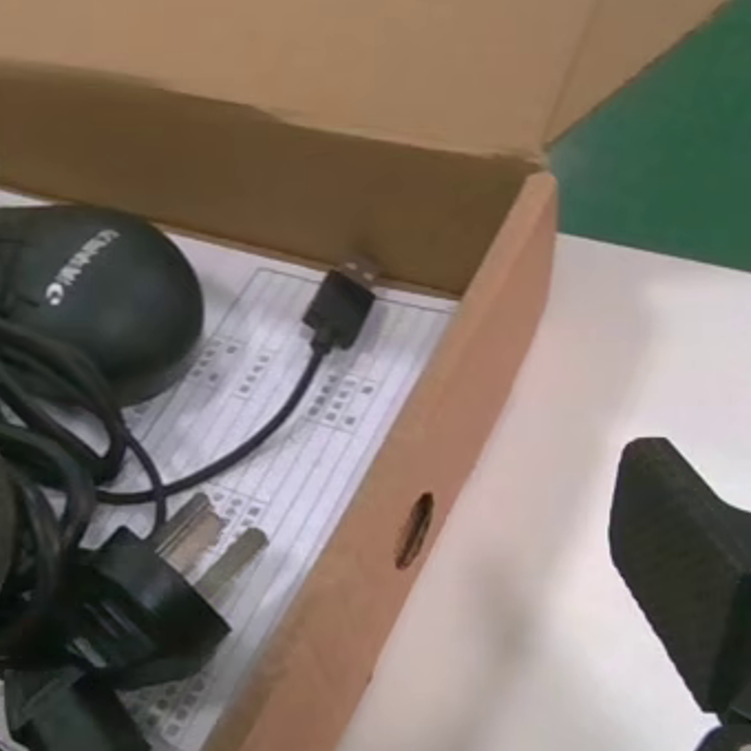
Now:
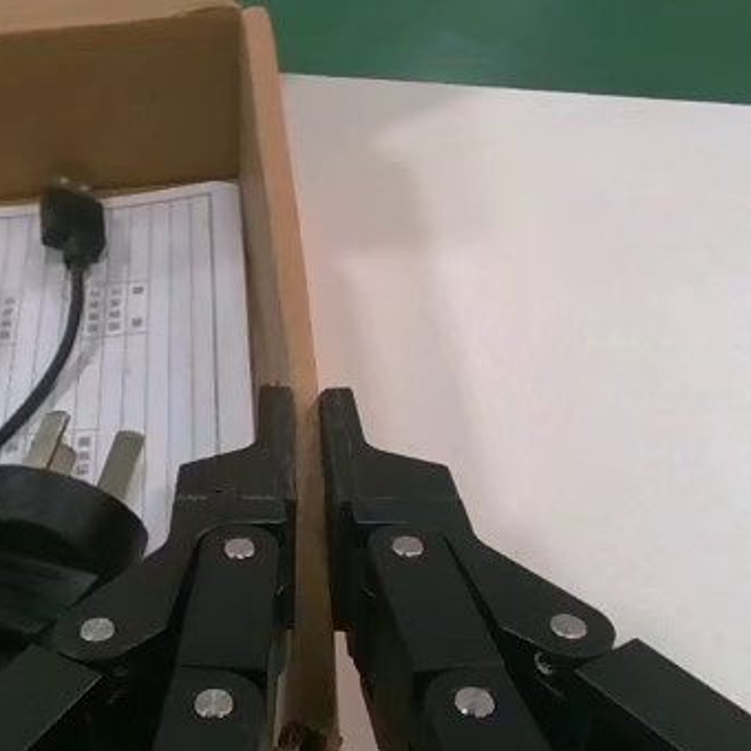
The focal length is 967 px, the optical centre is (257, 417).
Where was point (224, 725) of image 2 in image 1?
on the gripper
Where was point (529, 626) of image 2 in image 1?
on the gripper
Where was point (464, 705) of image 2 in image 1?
on the gripper
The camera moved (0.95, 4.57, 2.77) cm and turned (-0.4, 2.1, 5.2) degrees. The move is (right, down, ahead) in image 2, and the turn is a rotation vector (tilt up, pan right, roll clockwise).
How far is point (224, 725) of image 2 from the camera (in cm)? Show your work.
Match in image 1: it moves with the camera, so can't triangulate
Estimated depth ~ 8.4 cm
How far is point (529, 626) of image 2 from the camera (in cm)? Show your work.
Match in image 1: it moves with the camera, so can't triangulate
Estimated depth ~ 10.0 cm
